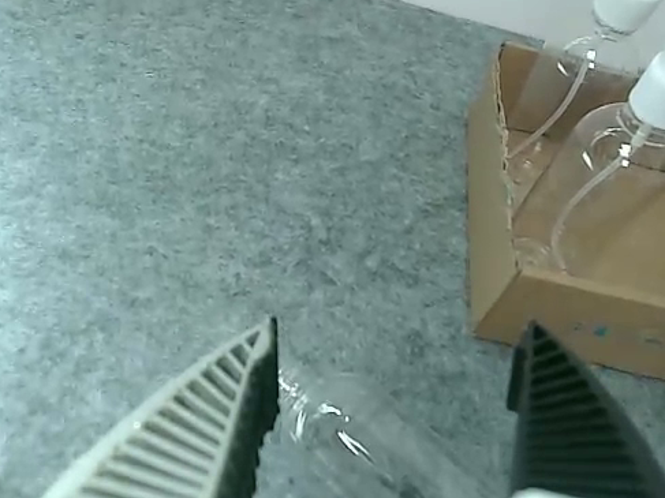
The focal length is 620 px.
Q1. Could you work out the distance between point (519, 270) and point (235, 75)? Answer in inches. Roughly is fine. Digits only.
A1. 9

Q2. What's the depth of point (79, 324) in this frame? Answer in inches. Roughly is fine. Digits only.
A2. 11

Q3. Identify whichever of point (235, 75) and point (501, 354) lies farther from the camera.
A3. point (235, 75)

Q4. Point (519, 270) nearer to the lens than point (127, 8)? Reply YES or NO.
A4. YES.

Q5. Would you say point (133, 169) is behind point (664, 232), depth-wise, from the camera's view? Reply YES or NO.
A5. NO.

